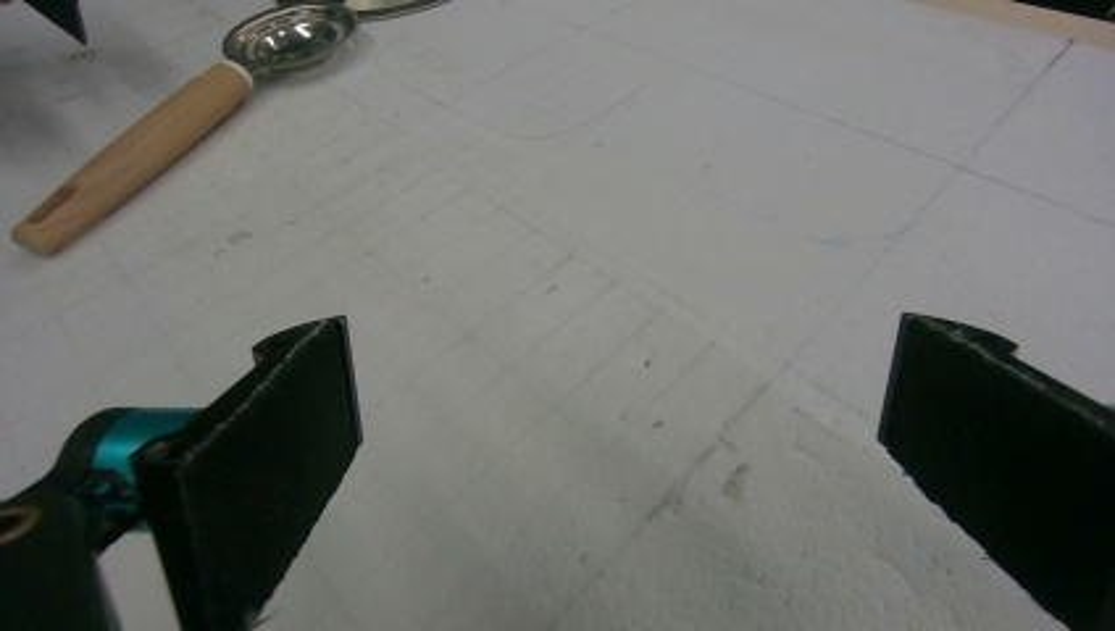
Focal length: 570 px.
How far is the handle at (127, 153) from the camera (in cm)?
24.1
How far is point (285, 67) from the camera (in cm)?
30.1
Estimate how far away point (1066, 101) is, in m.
0.24
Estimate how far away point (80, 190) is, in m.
0.23
